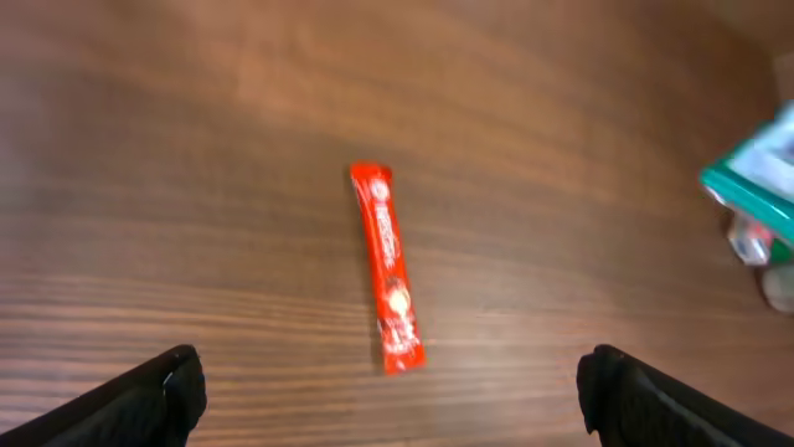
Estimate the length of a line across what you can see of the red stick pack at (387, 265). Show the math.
Real size ≈ 15.2 cm
Endpoints: (370, 164), (406, 369)
Size in pixels = √((406 − 370)² + (369 − 164)²) = 208 px
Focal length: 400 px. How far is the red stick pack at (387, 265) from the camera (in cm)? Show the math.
Distance from the camera = focal length × real size ÷ size in pixels = 400 × 15.2 ÷ 208 = 29.2 cm
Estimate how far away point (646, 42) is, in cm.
56.3
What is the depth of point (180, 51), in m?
0.26
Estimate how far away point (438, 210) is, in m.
0.34
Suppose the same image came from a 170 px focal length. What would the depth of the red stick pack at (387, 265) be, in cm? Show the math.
Distance from the camera = focal length × real size ÷ size in pixels = 170 × 15.2 ÷ 208 = 12.4 cm
